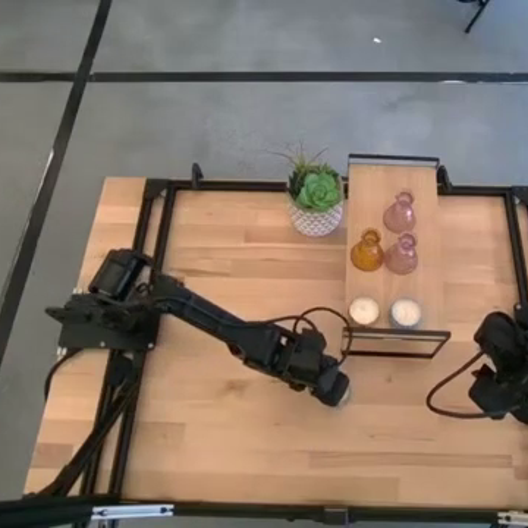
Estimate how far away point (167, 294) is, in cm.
67.7
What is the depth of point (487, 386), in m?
0.68
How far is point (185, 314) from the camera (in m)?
0.69
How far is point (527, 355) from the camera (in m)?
0.66
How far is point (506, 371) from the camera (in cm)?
70.7
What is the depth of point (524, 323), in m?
0.74
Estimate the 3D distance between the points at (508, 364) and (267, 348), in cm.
37.6
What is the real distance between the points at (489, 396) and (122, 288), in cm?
55.9
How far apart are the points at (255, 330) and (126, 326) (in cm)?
30.7
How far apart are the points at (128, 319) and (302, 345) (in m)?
0.34
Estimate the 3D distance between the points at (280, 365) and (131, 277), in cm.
27.6
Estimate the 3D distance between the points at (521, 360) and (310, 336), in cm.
40.3
